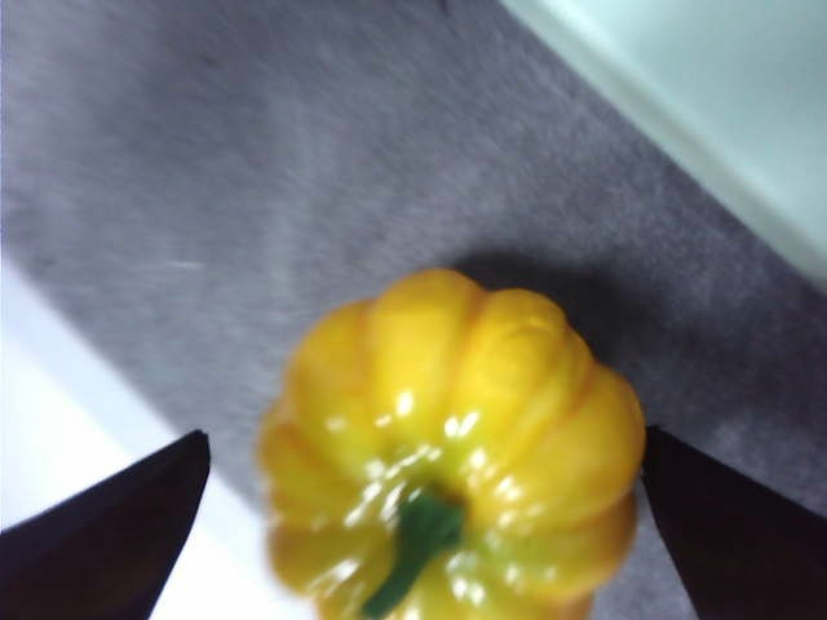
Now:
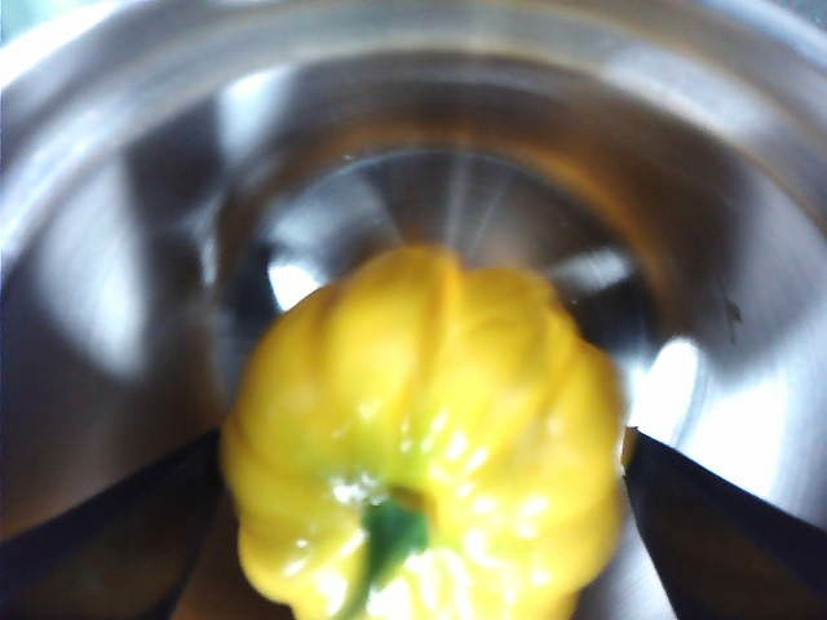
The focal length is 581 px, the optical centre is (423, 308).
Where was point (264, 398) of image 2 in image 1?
moved
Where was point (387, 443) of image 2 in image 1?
moved
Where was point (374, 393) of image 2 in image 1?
moved
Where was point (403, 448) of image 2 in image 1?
moved
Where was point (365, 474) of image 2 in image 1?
moved
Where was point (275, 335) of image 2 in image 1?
moved
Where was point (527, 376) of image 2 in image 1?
moved
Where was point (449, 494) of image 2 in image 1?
moved
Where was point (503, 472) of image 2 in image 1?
moved
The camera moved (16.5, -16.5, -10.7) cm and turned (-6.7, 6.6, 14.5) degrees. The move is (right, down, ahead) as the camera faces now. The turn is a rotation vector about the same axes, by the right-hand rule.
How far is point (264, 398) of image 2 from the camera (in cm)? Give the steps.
In image 1: it moved, so can't triangulate
Depth: about 9.9 cm
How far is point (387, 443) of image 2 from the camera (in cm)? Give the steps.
In image 1: it moved, so can't triangulate
Depth: about 9.4 cm
